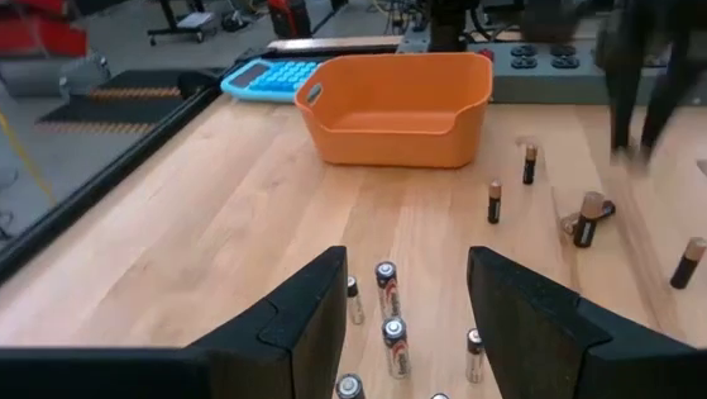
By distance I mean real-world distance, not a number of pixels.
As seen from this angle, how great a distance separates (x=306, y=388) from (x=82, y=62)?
13.495 ft

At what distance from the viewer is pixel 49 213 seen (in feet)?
1.458

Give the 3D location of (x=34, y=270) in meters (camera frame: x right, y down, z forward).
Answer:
(-0.303, 0.067, 0.404)

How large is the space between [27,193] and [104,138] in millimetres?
506

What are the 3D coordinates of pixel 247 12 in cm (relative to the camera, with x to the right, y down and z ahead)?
(-110.8, -196.1, 431.9)

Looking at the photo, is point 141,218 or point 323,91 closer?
point 141,218

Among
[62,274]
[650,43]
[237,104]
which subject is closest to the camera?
[650,43]

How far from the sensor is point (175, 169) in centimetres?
52.0

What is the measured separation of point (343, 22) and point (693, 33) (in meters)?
3.818

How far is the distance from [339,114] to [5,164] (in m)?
2.849

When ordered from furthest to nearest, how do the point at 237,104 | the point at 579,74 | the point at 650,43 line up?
the point at 237,104, the point at 579,74, the point at 650,43

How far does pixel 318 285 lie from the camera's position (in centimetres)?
8.1

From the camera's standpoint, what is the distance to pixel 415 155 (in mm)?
426

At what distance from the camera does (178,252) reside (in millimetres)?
395

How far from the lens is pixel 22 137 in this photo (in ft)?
8.965

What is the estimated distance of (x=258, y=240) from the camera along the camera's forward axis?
0.392 meters

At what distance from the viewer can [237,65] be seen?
726 mm

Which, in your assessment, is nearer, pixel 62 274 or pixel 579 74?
pixel 62 274

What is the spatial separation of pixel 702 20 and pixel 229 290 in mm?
390

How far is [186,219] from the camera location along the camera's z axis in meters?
0.433

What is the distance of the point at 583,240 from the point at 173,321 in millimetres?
334

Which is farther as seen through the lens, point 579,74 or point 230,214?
point 579,74

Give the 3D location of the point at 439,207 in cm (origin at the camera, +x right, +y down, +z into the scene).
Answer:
(8.3, 0.7, 39.2)
